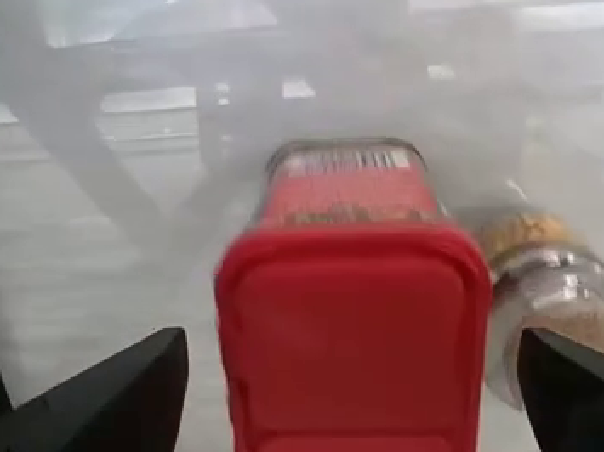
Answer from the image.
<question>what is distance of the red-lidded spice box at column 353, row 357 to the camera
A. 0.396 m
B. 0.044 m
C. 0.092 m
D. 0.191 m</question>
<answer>C.</answer>
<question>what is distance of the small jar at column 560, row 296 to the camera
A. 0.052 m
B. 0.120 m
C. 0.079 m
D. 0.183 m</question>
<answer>B.</answer>
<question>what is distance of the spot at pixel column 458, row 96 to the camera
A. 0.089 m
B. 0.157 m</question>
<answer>B.</answer>
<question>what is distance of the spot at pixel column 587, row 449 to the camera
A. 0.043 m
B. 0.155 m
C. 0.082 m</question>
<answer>C.</answer>
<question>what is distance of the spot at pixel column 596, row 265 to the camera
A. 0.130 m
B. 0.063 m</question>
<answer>A.</answer>
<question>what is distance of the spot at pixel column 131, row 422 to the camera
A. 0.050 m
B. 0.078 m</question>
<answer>B.</answer>
